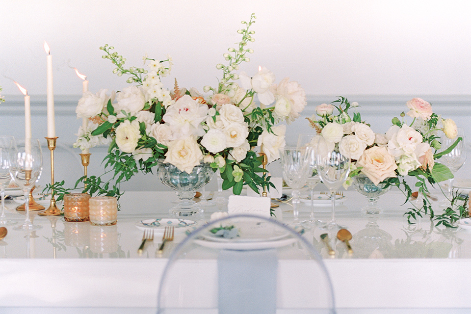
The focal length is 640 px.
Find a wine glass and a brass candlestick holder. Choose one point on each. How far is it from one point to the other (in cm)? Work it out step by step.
Wine glass: pixel (311, 174), depth ≈ 144.5 cm
Brass candlestick holder: pixel (52, 204), depth ≈ 162.7 cm
Gap across the image ≈ 64.4 cm
Depth gap = 162.7 - 144.5 = 18.2 cm
Total distance = √(gap across the image² + depth gap²) = √(64.4² + 18.2²) = 66.9 cm
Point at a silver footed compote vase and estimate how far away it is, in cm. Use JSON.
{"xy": [185, 185], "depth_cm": 157.8}
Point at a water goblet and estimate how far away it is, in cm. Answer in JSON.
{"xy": [26, 173], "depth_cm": 146.7}
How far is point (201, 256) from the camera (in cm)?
96.0
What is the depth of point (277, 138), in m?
1.505
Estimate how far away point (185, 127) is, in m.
1.438
